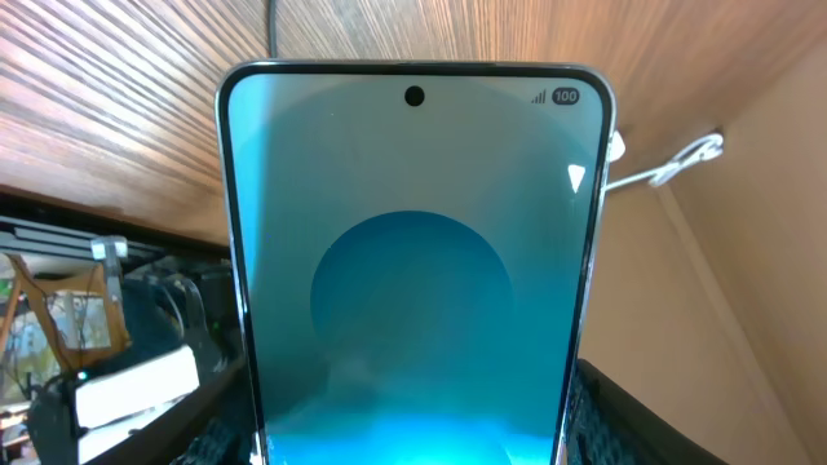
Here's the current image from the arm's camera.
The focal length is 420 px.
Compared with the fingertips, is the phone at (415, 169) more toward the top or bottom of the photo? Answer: Top
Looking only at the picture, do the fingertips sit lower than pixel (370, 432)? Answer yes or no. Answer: No
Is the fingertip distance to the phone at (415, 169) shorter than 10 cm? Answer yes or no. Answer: Yes
